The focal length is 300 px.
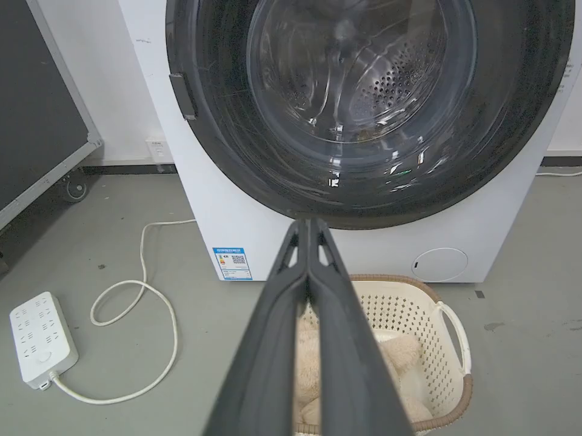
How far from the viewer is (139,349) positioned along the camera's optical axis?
2.142 feet

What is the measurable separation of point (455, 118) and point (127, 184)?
119.5cm

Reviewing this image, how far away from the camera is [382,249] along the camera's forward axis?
0.595 metres

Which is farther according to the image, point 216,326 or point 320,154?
point 216,326

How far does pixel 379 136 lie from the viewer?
0.477 metres

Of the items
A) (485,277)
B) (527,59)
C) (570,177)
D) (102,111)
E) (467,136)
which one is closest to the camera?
(527,59)

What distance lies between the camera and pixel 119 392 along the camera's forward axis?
0.588 meters

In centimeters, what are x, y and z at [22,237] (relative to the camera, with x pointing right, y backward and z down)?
(-89.1, -102.8, 6.5)

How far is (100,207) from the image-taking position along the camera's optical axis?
111.0 cm

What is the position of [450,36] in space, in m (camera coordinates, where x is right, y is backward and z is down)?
(0.214, -0.370, -0.245)

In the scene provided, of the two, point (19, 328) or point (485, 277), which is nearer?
point (485, 277)

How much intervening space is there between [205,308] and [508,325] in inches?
26.05

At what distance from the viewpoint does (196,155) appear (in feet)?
1.656

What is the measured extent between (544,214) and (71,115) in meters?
1.563

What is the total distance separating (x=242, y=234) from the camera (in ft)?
2.006

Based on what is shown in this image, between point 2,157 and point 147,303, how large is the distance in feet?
1.904

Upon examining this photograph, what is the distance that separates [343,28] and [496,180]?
341 millimetres

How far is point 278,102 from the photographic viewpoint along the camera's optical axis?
0.463 metres

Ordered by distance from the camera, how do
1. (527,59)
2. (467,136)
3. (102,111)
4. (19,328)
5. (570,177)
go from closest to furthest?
(527,59) → (467,136) → (19,328) → (570,177) → (102,111)

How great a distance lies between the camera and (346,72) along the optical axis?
437 millimetres

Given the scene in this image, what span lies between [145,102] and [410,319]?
1073 mm

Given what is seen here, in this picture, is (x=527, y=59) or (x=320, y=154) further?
(x=320, y=154)

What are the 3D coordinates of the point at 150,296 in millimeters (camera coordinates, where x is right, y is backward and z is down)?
(-345, -759, 193)
